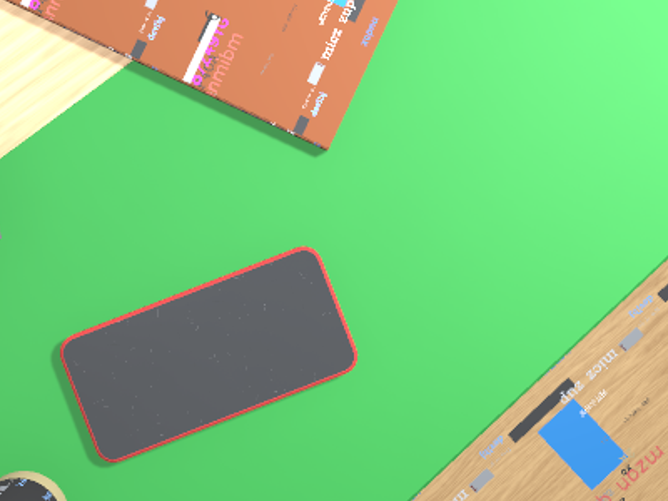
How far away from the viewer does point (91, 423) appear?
1.785ft

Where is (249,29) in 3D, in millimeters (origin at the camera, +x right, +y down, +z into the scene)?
(-45, -118, 540)

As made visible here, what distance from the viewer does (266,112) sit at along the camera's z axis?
54.2 centimetres

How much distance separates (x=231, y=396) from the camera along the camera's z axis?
54.8 centimetres

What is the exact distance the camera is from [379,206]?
1.829ft

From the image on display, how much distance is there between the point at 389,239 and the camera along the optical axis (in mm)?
559

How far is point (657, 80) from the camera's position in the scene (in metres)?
0.564

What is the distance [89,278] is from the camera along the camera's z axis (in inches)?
21.63

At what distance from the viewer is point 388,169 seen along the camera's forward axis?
55.7 cm

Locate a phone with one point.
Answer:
(207, 354)
